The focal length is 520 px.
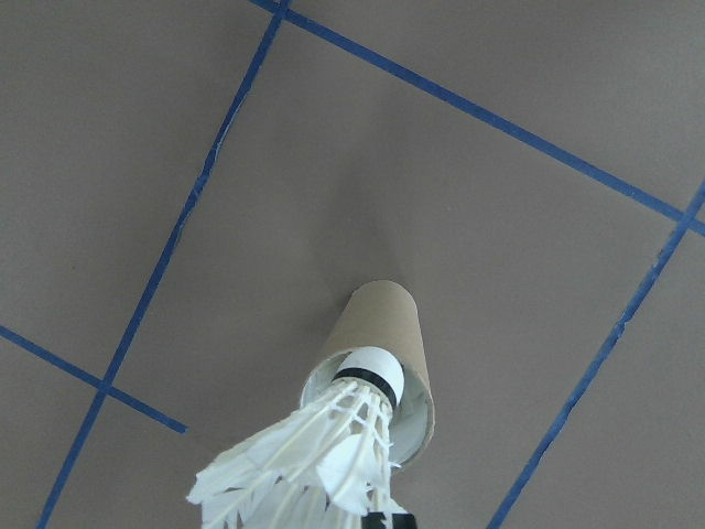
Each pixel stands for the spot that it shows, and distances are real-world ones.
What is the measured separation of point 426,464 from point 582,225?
0.237 metres

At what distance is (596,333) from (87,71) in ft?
1.580

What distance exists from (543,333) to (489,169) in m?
0.140

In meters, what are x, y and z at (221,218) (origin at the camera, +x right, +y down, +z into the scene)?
(-0.111, -0.047, 0.442)

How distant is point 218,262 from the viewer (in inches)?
17.63

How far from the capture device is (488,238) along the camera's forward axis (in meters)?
0.417

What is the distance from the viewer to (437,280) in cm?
42.6

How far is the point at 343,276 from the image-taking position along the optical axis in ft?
1.429

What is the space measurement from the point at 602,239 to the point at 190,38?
14.74 inches

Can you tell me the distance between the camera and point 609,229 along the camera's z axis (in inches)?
15.94

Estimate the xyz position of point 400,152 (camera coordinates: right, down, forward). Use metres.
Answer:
(0.039, -0.097, 0.417)

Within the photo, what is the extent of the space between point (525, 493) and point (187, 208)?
1.235 feet

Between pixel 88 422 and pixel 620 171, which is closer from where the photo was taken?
pixel 620 171

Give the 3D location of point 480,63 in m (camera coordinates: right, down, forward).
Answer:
(0.100, -0.164, 0.404)

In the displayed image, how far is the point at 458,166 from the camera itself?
1.355 feet

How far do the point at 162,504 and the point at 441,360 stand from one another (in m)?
0.293

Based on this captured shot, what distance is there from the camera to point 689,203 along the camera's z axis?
0.397 meters

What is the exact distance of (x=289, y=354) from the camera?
45.1 cm

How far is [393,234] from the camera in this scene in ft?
1.397
